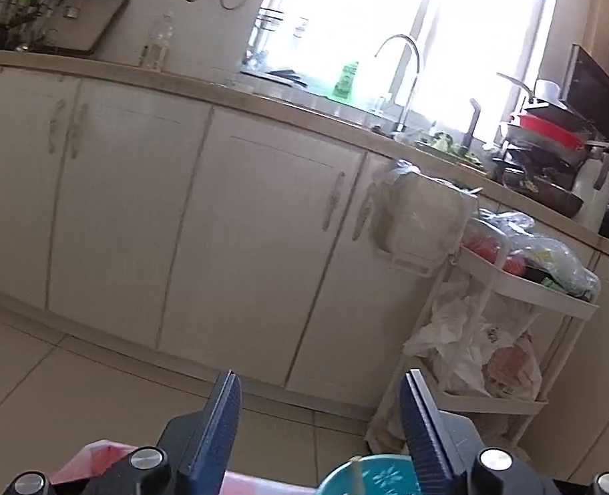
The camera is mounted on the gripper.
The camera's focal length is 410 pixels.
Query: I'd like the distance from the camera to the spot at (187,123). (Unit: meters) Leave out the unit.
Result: 0.935
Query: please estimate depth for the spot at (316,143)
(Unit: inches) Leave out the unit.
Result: 37.4
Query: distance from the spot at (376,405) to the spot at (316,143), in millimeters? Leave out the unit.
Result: 772
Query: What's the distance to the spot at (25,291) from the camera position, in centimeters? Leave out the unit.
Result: 104.6
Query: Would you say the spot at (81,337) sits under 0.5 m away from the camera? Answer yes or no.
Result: No.
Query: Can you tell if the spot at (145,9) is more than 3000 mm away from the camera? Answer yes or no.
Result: No.
